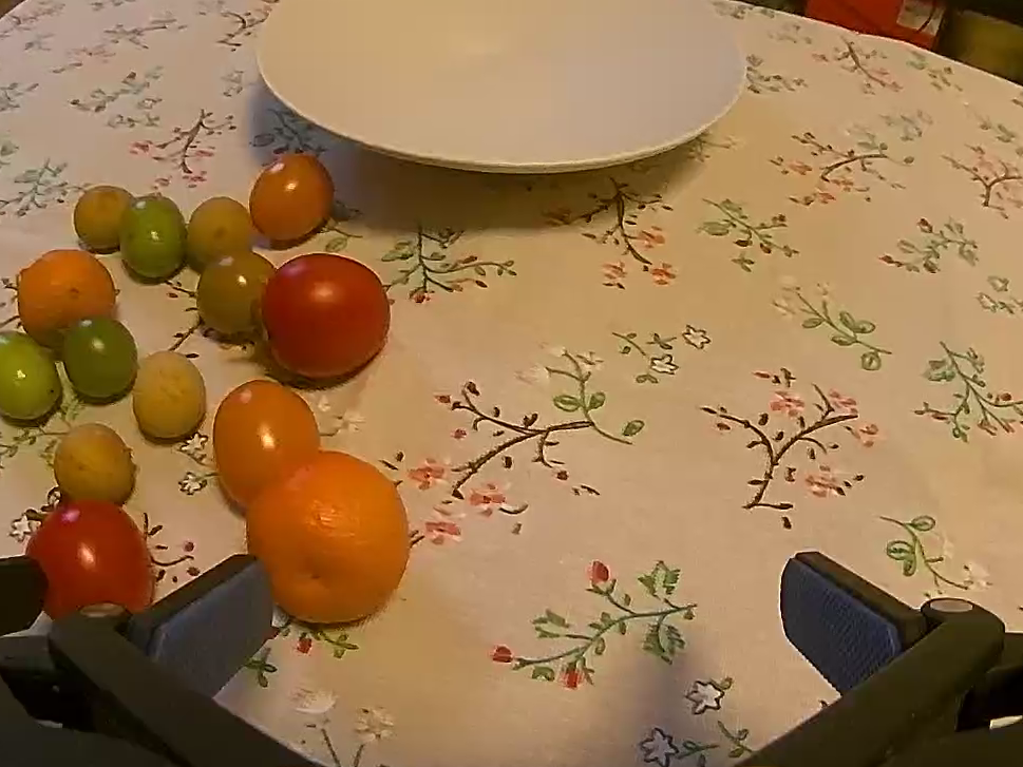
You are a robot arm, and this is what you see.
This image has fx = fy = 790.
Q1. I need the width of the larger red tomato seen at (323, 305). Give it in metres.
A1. Somewhere near 0.039 m.

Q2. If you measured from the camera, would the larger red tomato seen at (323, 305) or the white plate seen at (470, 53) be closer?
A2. The larger red tomato.

